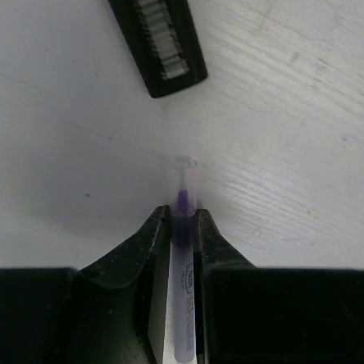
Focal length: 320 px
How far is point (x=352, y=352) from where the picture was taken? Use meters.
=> It's roughly 0.028m from the lens.
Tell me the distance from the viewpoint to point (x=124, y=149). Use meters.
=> Point (x=124, y=149) sits about 0.139m away.
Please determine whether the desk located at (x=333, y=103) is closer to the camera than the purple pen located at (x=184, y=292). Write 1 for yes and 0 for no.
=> 1
